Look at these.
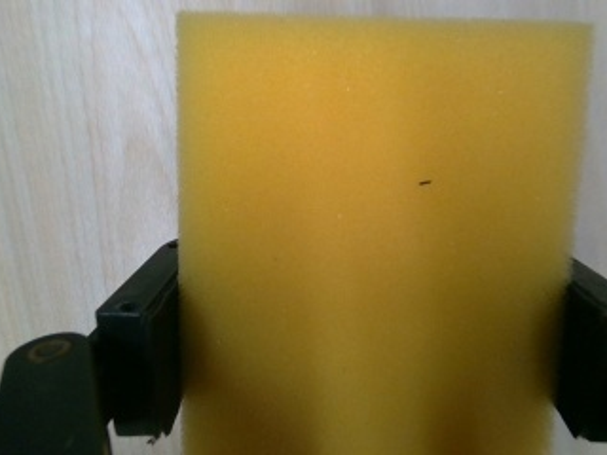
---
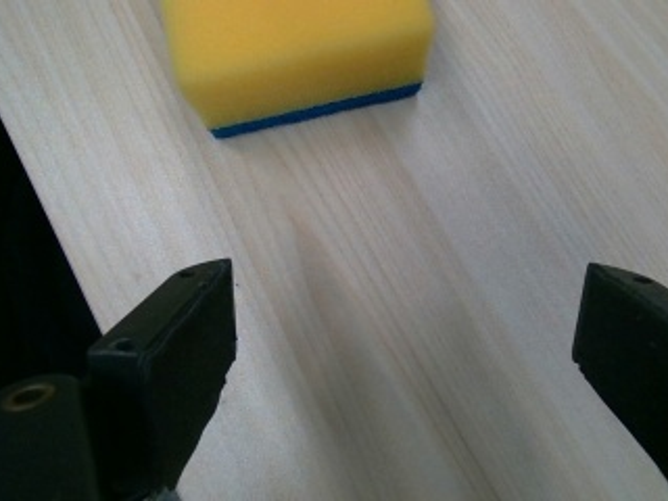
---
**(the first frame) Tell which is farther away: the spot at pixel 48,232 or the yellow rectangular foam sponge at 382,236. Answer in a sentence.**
Between the spot at pixel 48,232 and the yellow rectangular foam sponge at 382,236, the object deeper in the scene is the spot at pixel 48,232.

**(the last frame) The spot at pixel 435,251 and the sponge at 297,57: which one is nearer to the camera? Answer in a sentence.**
From the camera's viewpoint, the closer of the spot at pixel 435,251 and the sponge at 297,57 is the sponge at 297,57.

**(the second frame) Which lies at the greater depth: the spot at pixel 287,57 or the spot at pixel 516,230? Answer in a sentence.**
Of the pair the spot at pixel 287,57 and the spot at pixel 516,230, the one farther out is the spot at pixel 516,230.

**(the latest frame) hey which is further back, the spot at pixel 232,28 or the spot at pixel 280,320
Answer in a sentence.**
As for the spot at pixel 232,28 and the spot at pixel 280,320, the farther away is the spot at pixel 280,320.

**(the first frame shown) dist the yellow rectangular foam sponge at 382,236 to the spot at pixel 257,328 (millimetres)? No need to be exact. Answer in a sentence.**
The estimated distance from the spot at pixel 257,328 to the yellow rectangular foam sponge at 382,236 is 27 millimetres.

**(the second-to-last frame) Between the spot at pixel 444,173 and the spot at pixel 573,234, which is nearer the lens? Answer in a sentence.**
Of the spot at pixel 573,234 and the spot at pixel 444,173, the shallower in depth is the spot at pixel 444,173.

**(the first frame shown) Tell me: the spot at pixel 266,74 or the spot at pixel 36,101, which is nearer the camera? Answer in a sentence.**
Checking the spot at pixel 266,74 against the spot at pixel 36,101, the one with less depth is the spot at pixel 266,74.

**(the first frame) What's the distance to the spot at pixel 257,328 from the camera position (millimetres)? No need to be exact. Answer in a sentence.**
Measured from the camera, the spot at pixel 257,328 is 72 millimetres away.

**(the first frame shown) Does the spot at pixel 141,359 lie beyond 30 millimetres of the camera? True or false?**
true

